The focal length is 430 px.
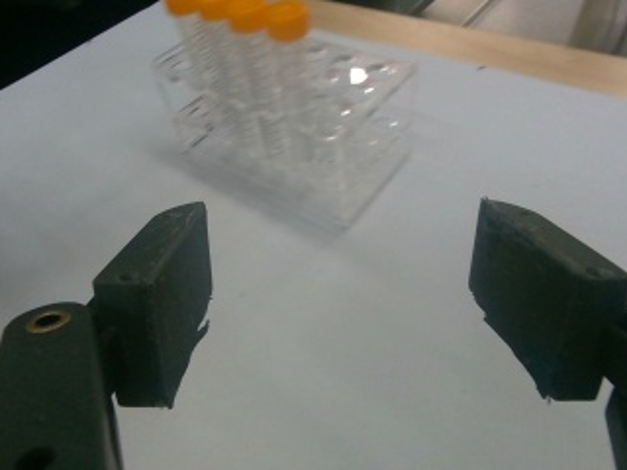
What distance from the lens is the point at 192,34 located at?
244mm

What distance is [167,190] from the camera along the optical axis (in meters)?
0.306

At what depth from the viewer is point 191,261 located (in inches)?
3.54

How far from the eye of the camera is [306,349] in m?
0.220

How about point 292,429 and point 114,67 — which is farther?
point 114,67

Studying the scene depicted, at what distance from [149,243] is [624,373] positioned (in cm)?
8.6

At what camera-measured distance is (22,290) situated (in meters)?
0.261

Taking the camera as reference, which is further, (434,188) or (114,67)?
(114,67)

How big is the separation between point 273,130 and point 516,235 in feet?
0.641

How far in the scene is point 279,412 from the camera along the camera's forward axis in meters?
0.201

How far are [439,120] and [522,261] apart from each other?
0.264 meters

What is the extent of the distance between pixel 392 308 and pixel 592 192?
15.3 centimetres

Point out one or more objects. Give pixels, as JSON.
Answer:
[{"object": "clear rack", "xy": [289, 126]}]

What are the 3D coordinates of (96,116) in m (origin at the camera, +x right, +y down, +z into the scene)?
(-0.192, -0.105, 0.374)

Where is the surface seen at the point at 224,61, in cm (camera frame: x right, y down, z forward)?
(-5.1, -9.9, 24.2)

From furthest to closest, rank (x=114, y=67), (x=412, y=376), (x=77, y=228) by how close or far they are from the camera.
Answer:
(x=114, y=67) > (x=77, y=228) > (x=412, y=376)

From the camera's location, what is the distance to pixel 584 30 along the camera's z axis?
1.308 metres

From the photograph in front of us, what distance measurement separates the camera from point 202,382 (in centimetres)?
21.4
